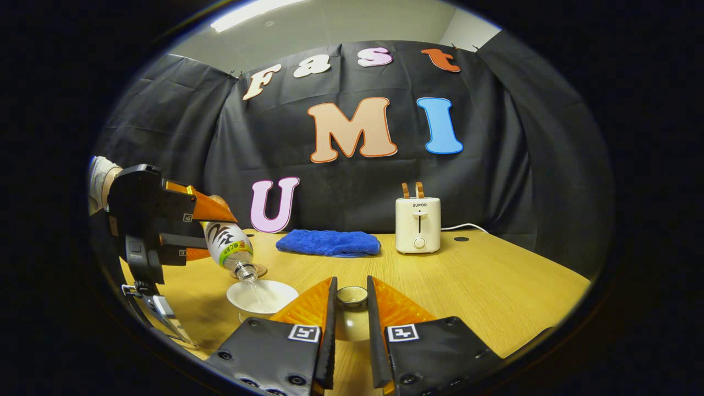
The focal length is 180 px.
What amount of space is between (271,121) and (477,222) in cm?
121.2

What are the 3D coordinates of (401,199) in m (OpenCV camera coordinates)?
(0.136, -0.008, 0.489)

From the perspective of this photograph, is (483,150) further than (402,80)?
No

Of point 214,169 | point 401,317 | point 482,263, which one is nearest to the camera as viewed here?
point 401,317

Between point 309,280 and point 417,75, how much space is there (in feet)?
3.503

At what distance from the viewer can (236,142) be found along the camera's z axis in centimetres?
89.9

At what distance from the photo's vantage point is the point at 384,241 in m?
0.636

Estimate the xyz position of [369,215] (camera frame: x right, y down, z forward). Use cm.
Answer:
(7.5, 6.8, 78.9)

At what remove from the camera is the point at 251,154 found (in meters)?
0.891

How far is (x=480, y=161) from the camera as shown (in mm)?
585

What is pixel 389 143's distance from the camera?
28.13 inches

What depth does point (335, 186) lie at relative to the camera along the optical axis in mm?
804

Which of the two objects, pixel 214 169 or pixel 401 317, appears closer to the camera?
pixel 401 317

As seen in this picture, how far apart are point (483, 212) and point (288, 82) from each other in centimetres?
134.1

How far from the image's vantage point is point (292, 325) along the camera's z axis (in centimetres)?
6.3

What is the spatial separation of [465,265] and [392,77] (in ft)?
3.154

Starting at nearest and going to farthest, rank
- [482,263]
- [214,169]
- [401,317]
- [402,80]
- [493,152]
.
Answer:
[401,317] < [482,263] < [493,152] < [402,80] < [214,169]

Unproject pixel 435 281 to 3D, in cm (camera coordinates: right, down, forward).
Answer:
(16.1, 17.5, 28.8)

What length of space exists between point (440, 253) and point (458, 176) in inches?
15.53

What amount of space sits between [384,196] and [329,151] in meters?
0.345

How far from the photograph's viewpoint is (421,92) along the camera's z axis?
2.110 ft

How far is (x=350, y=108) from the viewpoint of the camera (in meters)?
0.740

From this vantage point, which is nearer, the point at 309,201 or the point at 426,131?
the point at 426,131
